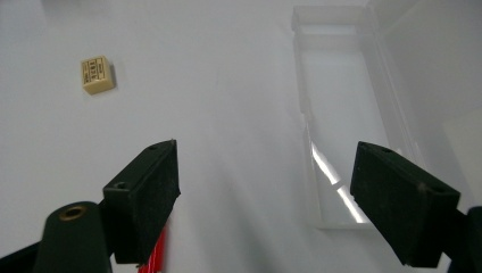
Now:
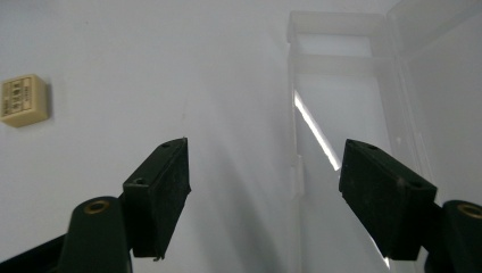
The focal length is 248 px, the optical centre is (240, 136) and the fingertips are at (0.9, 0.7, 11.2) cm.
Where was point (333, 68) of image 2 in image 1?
[328, 46]
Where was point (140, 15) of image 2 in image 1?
[177, 14]
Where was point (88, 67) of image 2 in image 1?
[140, 53]
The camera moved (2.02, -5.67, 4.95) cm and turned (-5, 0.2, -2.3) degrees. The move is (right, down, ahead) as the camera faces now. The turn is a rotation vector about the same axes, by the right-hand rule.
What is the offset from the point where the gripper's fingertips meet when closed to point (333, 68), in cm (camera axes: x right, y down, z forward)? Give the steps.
Same point in image 1: (328, 46)
Lens distortion: small
With the camera's turn undone = (328, 46) rotated by (5, -0.2, 2.3) degrees = (334, 25)
Disparity in y = 25 - 68 = -43 px
Pixels from centre = 25 - 136 = -111 px
Depth = (focal length * move down - pixels from centre * move ahead) / disparity = (248 * (-5.67) - (-111) * 4.95) / (-43) = (-1406.16 - (-549.45)) / (-43) = -856.71 / (-43) = 19.9 cm
Right of the camera = (x - centre x) * depth / focal length = (333 - 240) * 19.9 / 248 = 7.5 cm
Down from the camera = (y - centre y) * depth / focal length = (68 - 136) * 19.9 / 248 = -5.5 cm
Offset = (right, down, depth) - fingertips = (7.5, -5.5, 19.9) - (0.9, 0.7, 11.2) = (6.6, -6.2, 8.7) cm
Between the fingers? no
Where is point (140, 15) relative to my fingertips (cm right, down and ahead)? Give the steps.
Same point in image 1: (177, 14)
Lens distortion: small
With the camera's turn undone = (177, 14) rotated by (5, -0.2, 2.3) degrees = (179, -17)
Disparity in x = 179 - 140 = 39 px
Pixels from centre = 179 - 240 = -61 px
Depth = (focal length * move right - pixels from centre * move ahead) / disparity = (248 * 2.02 - (-61) * 4.95) / 39 = (500.96 - (-301.95)) / 39 = 802.91 / 39 = 20.6 cm
Right of the camera = (x - centre x) * depth / focal length = (140 - 240) * 20.6 / 248 = -8.3 cm
Down from the camera = (y - centre y) * depth / focal length = (15 - 136) * 20.6 / 248 = -10.1 cm
Offset = (right, down, depth) - fingertips = (-8.3, -10.1, 20.6) - (0.9, 0.7, 11.2) = (-9.2, -10.8, 9.4) cm
Between the fingers? no
